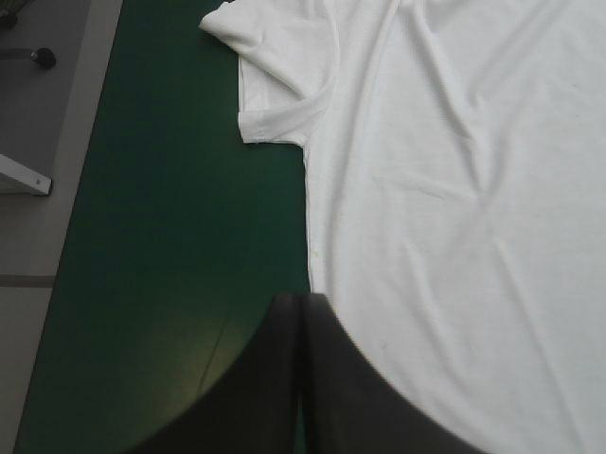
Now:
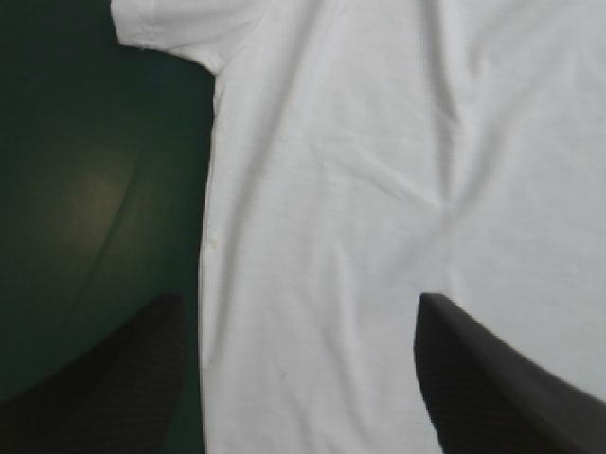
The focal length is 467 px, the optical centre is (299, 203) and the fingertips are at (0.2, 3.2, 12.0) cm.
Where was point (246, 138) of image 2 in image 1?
[328, 179]
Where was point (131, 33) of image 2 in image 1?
[250, 134]
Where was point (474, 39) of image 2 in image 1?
[469, 87]
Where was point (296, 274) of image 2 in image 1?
[379, 265]
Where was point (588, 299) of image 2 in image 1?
out of view
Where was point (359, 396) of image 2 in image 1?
[449, 353]
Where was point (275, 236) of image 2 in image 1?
[358, 241]
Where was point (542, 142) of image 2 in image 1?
[538, 139]
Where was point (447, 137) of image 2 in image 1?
[467, 150]
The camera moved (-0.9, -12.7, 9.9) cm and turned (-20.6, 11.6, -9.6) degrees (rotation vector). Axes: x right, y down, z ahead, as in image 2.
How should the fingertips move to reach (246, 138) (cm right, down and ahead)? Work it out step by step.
Match in image 1: (328, 179)
Lens distortion: small
Corrected for the turn = (328, 179) rotated by (20.6, -11.6, 9.6) degrees = (250, -4)
Disparity in y = -4 - 138 = -142 px
Pixels from centre = -4 - 203 = -207 px
Depth = (focal length * move down - pixels from centre * move ahead) / disparity = (467 * (-12.7) - (-207) * 9.9) / (-142) = (-5930.9 - (-2049.3)) / (-142) = -3881.6 / (-142) = 27.3 cm
Right of the camera = (x - centre x) * depth / focal length = (246 - 299) * 27.3 / 467 = -3.1 cm
Down from the camera = (y - centre y) * depth / focal length = (138 - 203) * 27.3 / 467 = -3.8 cm
Offset = (right, down, depth) - fingertips = (-3.1, -3.8, 27.3) - (0.2, 3.2, 12.0) = (-3.3, -7.0, 15.3) cm
Would the fingertips close on that exact spot? no
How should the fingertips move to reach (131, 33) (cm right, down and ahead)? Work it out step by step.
Match in image 1: (250, 134)
Lens distortion: small
Corrected for the turn = (250, 134) rotated by (20.6, -11.6, 9.6) degrees = (167, -82)
Disparity in y = -82 - 33 = -115 px
Pixels from centre = -82 - 203 = -285 px
Depth = (focal length * move down - pixels from centre * move ahead) / disparity = (467 * (-12.7) - (-285) * 9.9) / (-115) = (-5930.9 - (-2821.5)) / (-115) = -3109.4 / (-115) = 27.0 cm
Right of the camera = (x - centre x) * depth / focal length = (131 - 299) * 27.0 / 467 = -9.7 cm
Down from the camera = (y - centre y) * depth / focal length = (33 - 203) * 27.0 / 467 = -9.8 cm
Offset = (right, down, depth) - fingertips = (-9.7, -9.8, 27.0) - (0.2, 3.2, 12.0) = (-9.9, -13.0, 15.0) cm
Would the fingertips close on that exact spot? no
